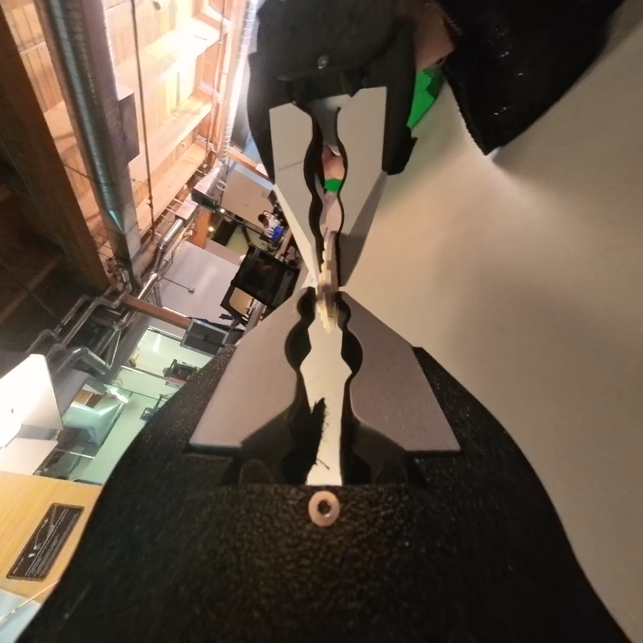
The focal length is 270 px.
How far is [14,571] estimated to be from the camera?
30.1cm

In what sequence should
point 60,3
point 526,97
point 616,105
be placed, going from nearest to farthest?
point 616,105 → point 526,97 → point 60,3

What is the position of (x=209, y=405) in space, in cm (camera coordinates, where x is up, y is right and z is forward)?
(-2.3, -3.0, 7.3)

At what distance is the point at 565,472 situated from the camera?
110mm

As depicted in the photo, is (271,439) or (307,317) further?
(307,317)

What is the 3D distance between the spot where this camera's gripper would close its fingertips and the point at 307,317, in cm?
3.0

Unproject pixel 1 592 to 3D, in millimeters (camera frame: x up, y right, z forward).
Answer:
(-291, -344, 290)

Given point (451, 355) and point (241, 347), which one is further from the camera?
point (451, 355)

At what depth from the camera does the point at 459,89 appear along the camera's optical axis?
0.667ft

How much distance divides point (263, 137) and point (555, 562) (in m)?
0.195

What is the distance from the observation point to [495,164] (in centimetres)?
23.1

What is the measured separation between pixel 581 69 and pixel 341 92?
0.173 m

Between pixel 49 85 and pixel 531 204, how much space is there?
4563 millimetres

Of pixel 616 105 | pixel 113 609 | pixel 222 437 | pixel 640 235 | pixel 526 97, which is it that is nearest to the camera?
pixel 113 609

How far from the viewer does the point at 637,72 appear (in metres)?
0.152

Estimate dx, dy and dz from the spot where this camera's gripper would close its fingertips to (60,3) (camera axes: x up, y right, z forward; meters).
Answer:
(2.055, -1.695, 1.602)

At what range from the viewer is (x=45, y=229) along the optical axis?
328.8cm

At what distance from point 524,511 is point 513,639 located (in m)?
0.022

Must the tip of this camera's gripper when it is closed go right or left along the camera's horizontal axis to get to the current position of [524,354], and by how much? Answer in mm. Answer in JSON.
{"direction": "right", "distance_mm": 108}

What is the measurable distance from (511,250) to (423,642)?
202 mm

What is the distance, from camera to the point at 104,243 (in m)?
4.463

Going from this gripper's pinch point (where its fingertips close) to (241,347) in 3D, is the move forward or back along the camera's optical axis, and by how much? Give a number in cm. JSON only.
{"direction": "back", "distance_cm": 5.8}

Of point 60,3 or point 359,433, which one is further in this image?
point 60,3

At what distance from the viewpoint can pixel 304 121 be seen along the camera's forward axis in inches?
5.79

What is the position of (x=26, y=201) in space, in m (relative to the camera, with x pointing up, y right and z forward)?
(1.283, -3.152, 2.884)

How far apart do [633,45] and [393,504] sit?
287mm

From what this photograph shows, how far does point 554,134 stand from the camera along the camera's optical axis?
186mm
